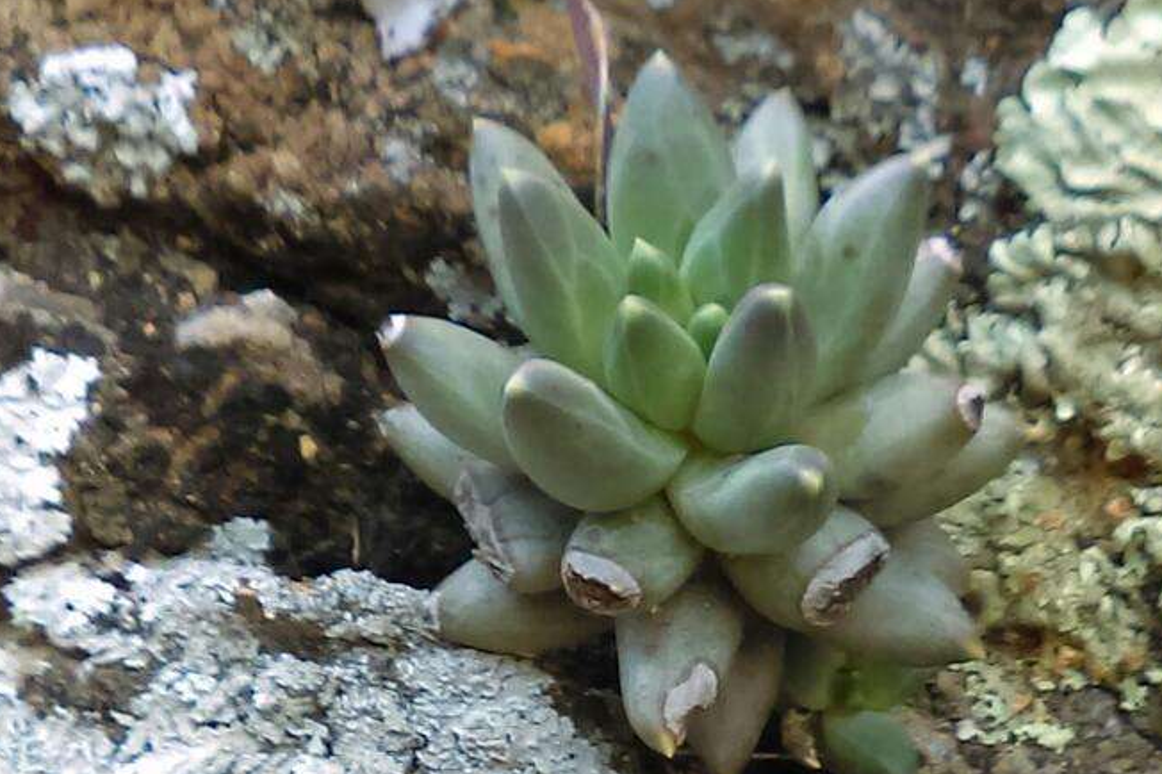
The thick fleshy leaf @ (x=861, y=264): more than 90 millimeters from the lens or not?
A: Yes B: No

A

Find the distance between the rosette of succulent leaves and the camera.
A: 123 millimeters B: 67 millimeters C: 226 millimeters

C

From the camera, how far is the spot at pixel (x=312, y=723)?
A: 233 millimeters B: 510 millimeters

A

Does the spot at pixel (x=893, y=626) fall at a range of less than 110 millimeters from the camera?
A: No B: Yes

A

Give me the range from the camera to the spot at pixel (x=40, y=227).
A: 417 millimeters B: 148 millimeters C: 701 millimeters D: 248 millimeters

D

Estimate how far from the lens the spot at pixel (x=130, y=115) is.
A: 398 millimeters B: 247 millimeters C: 153 millimeters

B

Give me the direct distance from the thick fleshy leaf @ (x=861, y=264) to the rosette of succulent leaves @ (x=708, y=436).
A: 20 millimeters B: 10 millimeters C: 41 millimeters

A

